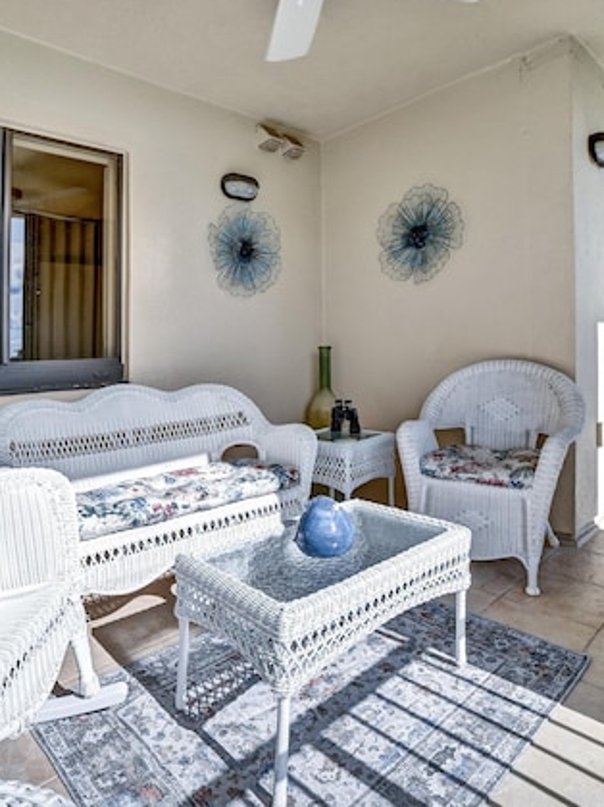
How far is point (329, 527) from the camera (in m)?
1.78
